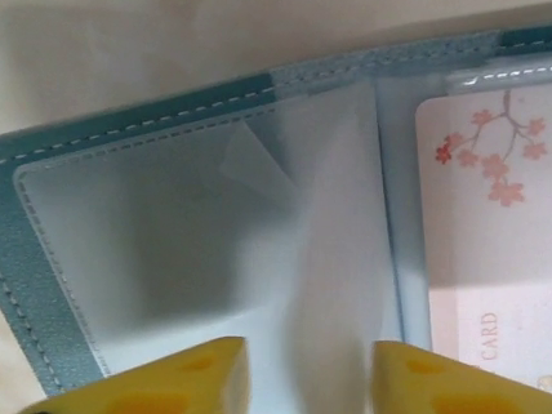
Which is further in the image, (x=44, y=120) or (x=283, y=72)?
(x=44, y=120)

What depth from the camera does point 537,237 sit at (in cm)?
9.5

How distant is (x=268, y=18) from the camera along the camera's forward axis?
0.09m

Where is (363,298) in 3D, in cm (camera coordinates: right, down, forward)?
(1.8, 1.8, 10.2)

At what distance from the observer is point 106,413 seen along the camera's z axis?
2.75 inches

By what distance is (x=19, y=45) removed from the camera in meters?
0.10

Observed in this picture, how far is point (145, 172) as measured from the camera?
3.53 inches

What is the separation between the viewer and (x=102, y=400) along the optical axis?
2.78 inches

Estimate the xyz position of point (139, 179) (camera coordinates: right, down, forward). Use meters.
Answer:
(-0.024, -0.005, 0.090)

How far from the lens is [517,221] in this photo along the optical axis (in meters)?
0.09

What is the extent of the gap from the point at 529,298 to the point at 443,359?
0.03m

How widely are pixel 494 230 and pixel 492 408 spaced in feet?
0.12

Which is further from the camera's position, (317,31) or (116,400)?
(317,31)

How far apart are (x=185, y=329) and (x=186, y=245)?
2.1 cm

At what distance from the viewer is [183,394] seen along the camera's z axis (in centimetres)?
7.2

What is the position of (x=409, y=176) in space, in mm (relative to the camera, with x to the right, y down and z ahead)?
(25, -6, 94)

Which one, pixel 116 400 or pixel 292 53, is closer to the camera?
pixel 116 400

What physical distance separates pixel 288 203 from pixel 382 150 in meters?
0.02

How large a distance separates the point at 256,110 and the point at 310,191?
0.02 meters

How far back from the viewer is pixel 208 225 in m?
0.10

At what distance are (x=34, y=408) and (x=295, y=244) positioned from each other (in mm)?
50
